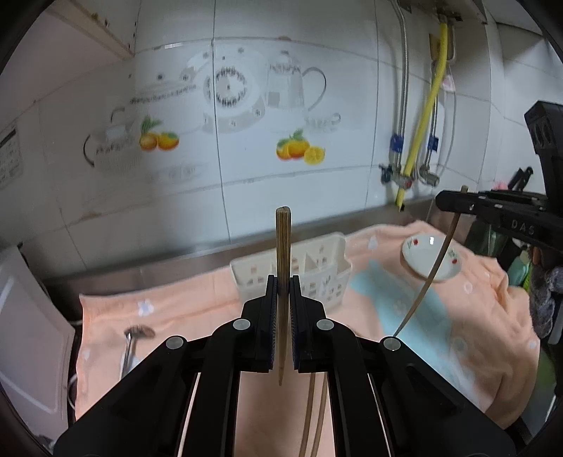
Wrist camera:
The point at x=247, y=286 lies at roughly 0.271 m from the camera.
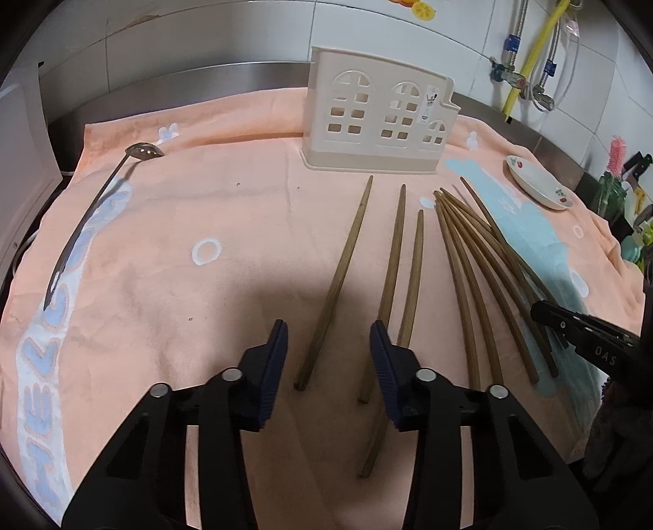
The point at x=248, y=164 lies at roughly 0.267 m from the camera.
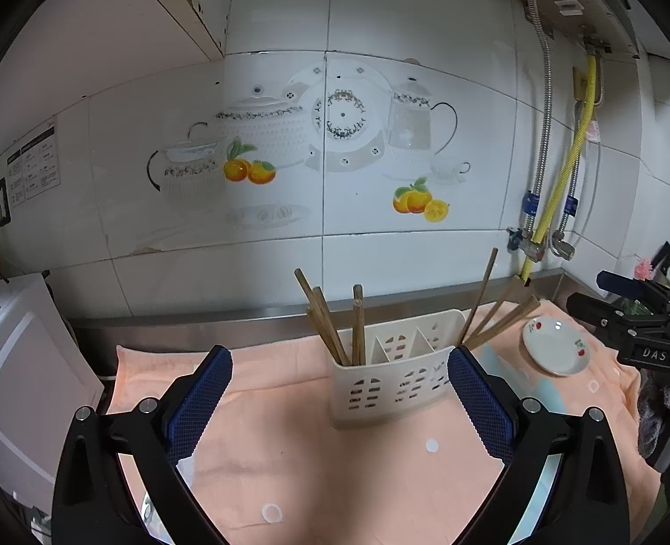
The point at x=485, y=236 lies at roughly 0.434 m from the camera.
